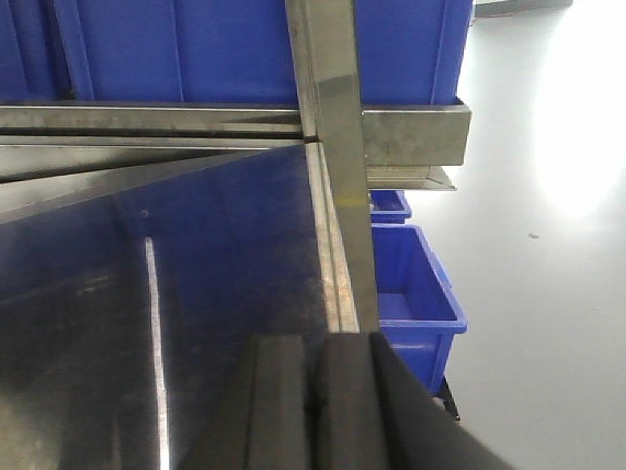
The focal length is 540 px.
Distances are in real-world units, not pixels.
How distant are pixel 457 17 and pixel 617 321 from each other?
1.13 m

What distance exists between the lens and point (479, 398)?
1218mm

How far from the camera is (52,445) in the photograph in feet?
0.84

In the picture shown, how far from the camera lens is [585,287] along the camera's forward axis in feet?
4.99

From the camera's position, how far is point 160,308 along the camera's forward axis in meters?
0.34

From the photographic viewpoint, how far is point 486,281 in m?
1.55

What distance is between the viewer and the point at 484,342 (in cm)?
131.7

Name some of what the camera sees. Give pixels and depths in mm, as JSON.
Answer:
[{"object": "grey floor", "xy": [554, 310], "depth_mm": 1434}, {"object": "small blue crate", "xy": [410, 286], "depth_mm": 1574}]

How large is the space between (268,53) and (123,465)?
430 mm

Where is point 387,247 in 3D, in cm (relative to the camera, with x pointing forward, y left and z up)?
(159.1, -21.9, -3.7)

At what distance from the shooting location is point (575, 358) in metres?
1.26

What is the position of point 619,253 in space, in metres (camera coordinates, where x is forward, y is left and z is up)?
(1.714, -0.958, -0.056)

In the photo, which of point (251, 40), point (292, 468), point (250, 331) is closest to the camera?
point (292, 468)

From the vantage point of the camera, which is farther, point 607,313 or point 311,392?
point 607,313

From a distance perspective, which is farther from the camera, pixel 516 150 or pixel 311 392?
pixel 516 150

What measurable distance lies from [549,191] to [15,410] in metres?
2.14

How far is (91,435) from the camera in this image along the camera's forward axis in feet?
0.85
